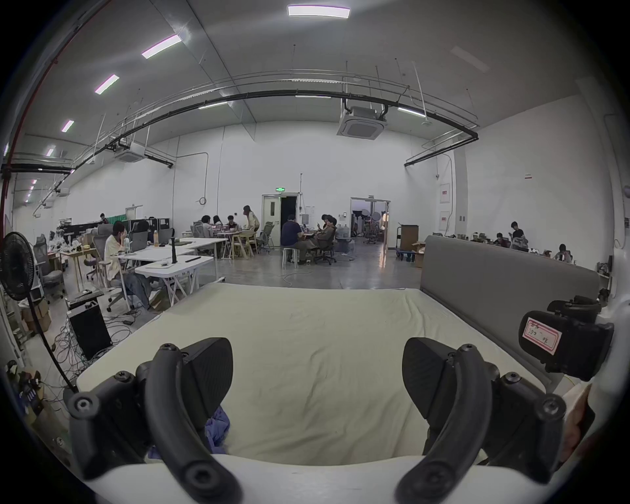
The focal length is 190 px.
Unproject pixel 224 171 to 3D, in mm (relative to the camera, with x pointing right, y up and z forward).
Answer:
(-3741, 3376, 6688)

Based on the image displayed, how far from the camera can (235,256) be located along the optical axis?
202.16 inches

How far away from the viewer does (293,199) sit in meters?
7.036

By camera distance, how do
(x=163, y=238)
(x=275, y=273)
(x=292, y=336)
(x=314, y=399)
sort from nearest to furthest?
(x=314, y=399)
(x=292, y=336)
(x=163, y=238)
(x=275, y=273)

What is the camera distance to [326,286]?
321.3 cm

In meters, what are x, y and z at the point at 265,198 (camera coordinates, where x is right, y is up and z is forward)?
(-1.976, 2.144, 7.005)

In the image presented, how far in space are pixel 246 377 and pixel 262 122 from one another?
27.972 feet

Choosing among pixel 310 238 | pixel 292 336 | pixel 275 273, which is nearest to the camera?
pixel 292 336

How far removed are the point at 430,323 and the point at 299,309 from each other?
85.1 cm

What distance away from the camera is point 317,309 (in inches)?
47.13

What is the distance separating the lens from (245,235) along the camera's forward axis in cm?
499.6

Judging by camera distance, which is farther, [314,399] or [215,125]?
[215,125]

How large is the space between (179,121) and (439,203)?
38.015 feet

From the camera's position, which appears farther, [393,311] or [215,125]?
[215,125]

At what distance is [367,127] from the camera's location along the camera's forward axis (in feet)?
11.651

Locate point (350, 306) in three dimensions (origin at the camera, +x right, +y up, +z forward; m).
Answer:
(0.247, -0.379, 1.255)

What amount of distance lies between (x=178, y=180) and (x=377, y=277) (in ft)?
29.284

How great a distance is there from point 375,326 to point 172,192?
951.8 cm

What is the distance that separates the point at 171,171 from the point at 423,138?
460.58 inches

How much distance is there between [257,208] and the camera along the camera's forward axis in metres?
7.023

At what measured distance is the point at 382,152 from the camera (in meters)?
6.762

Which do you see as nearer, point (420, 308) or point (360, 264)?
point (420, 308)

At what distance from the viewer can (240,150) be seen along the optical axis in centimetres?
656.8
